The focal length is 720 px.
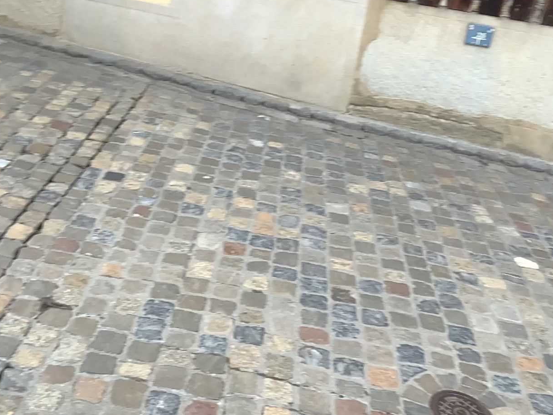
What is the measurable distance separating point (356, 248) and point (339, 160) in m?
0.99

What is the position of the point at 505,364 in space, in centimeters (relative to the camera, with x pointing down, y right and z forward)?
(52, 76, 236)

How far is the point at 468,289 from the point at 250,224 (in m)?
0.91

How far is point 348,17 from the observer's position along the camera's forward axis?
13.9 ft

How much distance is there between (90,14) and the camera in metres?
4.48

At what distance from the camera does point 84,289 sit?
236 centimetres

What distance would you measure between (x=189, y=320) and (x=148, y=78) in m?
2.47

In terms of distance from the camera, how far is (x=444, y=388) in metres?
2.20

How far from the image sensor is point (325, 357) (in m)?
2.24

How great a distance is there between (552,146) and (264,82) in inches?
72.0

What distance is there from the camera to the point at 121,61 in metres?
4.53

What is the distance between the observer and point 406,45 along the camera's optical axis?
4240 mm

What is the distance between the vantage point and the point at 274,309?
96.2 inches

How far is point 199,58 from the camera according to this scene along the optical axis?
4.45 m

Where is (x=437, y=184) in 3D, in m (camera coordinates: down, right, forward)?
(-0.12, 0.85, 3.79)

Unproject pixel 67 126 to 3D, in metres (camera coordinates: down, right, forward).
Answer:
(-0.39, -1.02, 3.53)

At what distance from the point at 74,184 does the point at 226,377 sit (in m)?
1.30
